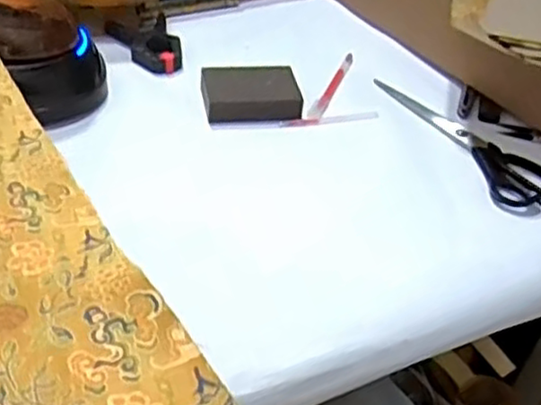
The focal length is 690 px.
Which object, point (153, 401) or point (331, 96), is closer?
point (153, 401)

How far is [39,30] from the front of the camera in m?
0.680

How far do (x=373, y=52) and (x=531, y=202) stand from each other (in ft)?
0.931

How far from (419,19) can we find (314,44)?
12.5 centimetres

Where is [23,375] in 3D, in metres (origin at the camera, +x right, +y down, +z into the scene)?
(-0.097, 0.068, 0.270)

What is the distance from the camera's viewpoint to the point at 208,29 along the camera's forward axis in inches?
33.68

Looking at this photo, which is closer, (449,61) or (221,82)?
(221,82)

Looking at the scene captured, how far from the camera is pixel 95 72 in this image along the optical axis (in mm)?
704

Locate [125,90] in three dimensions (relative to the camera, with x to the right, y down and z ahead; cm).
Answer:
(-15.3, -11.8, 72.6)

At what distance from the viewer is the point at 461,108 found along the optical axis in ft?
2.460

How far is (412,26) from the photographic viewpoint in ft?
2.720

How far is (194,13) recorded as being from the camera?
0.878 meters

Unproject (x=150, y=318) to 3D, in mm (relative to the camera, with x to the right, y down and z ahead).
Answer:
(-50, 48, 286)

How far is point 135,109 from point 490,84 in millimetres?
378

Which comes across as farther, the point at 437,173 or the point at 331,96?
the point at 331,96

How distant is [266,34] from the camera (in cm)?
85.3

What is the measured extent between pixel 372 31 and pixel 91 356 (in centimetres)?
68.4

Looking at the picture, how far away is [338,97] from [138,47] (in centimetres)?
23.0

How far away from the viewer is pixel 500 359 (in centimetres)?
113.8

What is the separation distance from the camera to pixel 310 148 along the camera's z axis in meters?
0.699

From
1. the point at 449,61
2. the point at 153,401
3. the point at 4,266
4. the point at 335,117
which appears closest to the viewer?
the point at 153,401

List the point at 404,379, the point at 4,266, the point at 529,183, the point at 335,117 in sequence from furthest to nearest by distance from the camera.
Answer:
the point at 404,379 → the point at 335,117 → the point at 529,183 → the point at 4,266

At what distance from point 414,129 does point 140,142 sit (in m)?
0.280
